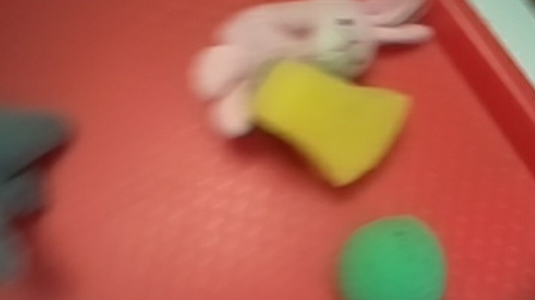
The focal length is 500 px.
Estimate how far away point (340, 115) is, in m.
0.200
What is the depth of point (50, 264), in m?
0.210
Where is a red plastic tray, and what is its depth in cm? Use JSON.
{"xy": [184, 246], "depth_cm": 21.6}
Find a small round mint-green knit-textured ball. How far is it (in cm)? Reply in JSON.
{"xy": [390, 264], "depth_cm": 18.6}
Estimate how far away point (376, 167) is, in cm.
22.8
